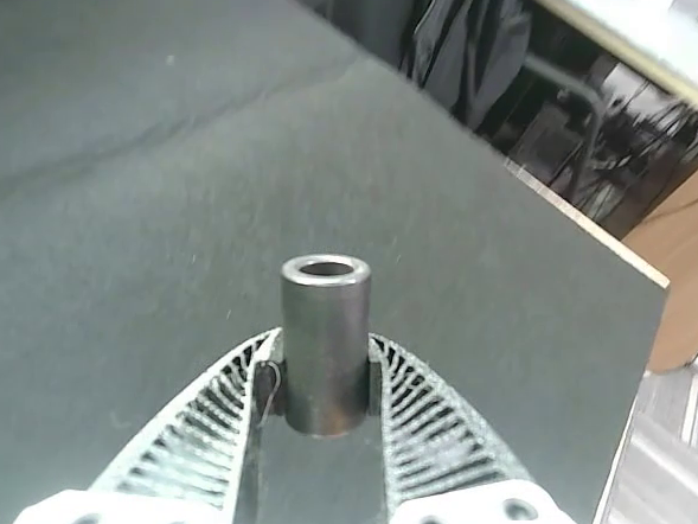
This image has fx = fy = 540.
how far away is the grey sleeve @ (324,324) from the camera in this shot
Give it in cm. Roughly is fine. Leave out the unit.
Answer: 12
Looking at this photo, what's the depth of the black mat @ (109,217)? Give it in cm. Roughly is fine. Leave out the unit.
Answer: 27
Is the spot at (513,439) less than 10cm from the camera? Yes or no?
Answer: no
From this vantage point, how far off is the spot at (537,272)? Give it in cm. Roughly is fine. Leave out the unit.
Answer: 37
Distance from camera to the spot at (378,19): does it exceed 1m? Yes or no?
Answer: no
